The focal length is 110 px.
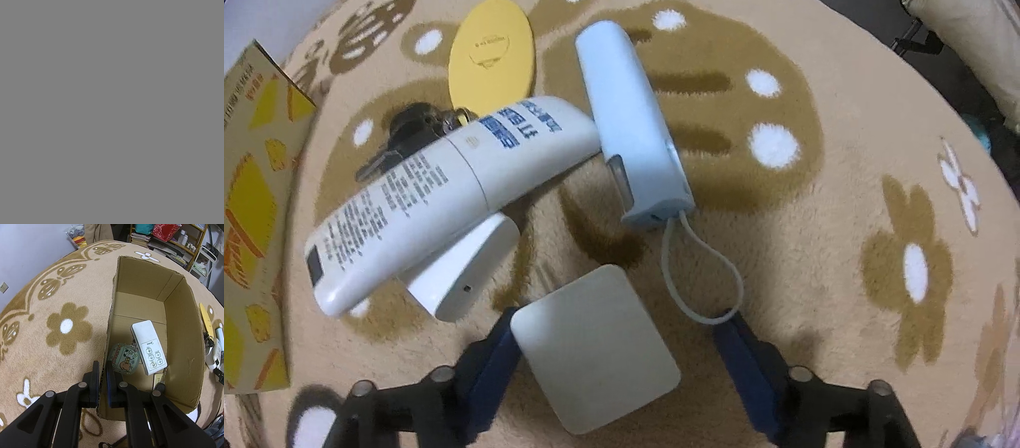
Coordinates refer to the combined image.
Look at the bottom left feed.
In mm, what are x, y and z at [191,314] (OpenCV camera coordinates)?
(143, -37, 148)

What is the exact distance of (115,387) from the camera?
7.7cm

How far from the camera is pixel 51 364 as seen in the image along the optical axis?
190mm

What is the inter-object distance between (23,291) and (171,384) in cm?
53.0

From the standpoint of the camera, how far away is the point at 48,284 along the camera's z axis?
0.896ft

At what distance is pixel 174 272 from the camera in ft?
0.518

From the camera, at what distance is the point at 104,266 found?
0.298 meters

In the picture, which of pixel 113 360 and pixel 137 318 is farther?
pixel 137 318

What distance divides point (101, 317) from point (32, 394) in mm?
243

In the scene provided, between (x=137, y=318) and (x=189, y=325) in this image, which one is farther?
(x=137, y=318)

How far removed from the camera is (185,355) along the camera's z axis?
156mm

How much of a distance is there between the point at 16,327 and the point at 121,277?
0.315 meters

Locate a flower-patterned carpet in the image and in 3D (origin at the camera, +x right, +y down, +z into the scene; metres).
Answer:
(34, 327), at (-0.193, -0.023, 0.216)

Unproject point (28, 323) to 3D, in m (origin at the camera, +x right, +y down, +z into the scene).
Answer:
(-0.220, -0.033, 0.218)

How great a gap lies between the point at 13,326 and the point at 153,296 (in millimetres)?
406

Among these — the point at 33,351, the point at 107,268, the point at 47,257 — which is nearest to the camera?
the point at 33,351

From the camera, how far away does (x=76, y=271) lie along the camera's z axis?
0.960 ft

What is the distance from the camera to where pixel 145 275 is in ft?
0.612
